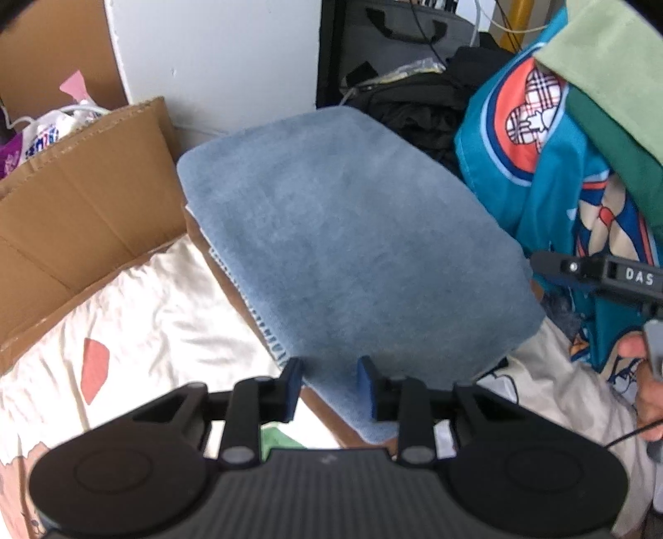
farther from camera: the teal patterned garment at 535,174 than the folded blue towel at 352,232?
yes

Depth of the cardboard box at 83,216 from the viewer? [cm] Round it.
~27cm

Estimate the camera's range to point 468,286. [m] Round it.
~0.22m

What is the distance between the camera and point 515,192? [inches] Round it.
~12in

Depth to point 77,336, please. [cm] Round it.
~31cm

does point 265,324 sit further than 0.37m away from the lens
no

